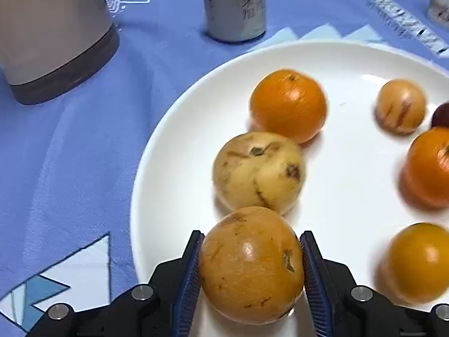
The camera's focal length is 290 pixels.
**Find the true width of the brown-speckled orange fruit at 252,264. Answer in a sentence.**
The brown-speckled orange fruit at 252,264 is roughly 0.037 m across.

